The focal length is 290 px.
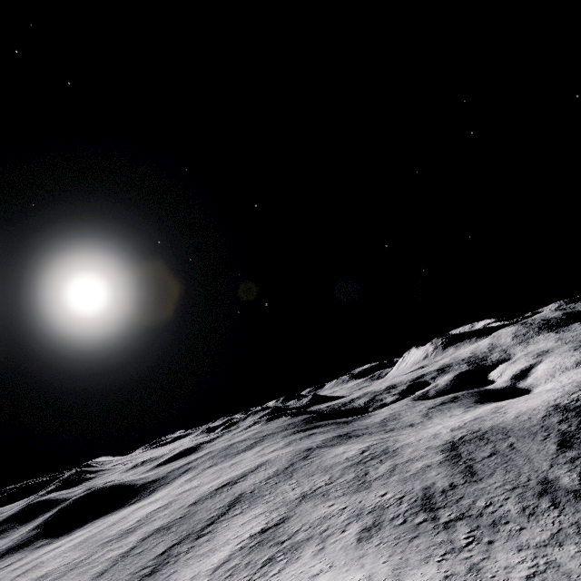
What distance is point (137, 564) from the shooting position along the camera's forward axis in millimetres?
48281

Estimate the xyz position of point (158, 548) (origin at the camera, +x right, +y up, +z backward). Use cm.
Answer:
(-2333, -4562, -5131)

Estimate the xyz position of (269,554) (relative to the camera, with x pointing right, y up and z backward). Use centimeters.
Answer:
(-256, -3160, -3481)

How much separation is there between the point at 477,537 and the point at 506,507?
5.80m

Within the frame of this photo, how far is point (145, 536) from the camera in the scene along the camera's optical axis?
5975 cm

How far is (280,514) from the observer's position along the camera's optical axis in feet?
149

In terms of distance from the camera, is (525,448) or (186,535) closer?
(525,448)

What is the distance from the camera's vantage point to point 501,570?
1994 centimetres

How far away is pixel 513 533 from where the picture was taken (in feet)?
78.8

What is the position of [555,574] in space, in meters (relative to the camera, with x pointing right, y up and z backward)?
(16.75, -17.96, -18.39)

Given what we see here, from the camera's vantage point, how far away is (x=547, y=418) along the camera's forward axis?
147 ft

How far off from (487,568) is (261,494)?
4691 centimetres

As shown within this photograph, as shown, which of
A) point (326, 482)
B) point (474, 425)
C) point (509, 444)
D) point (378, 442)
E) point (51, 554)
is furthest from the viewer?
point (51, 554)

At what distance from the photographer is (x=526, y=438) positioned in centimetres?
4106

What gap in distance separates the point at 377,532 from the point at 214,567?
22.7m

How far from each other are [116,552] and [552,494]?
7384 centimetres

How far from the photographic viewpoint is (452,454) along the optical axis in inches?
1722

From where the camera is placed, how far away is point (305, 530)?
121 feet

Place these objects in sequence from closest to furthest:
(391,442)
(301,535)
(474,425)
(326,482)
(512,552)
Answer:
1. (512,552)
2. (301,535)
3. (326,482)
4. (474,425)
5. (391,442)

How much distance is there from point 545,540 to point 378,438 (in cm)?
5911

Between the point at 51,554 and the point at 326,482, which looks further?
the point at 51,554

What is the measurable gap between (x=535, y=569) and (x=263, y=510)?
41248mm
